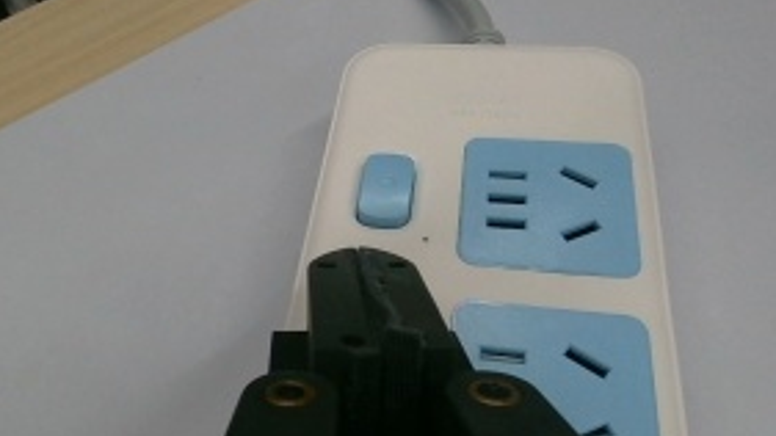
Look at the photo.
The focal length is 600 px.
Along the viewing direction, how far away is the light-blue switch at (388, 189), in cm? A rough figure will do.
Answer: 13 cm.
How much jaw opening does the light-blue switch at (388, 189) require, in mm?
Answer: 12 mm.
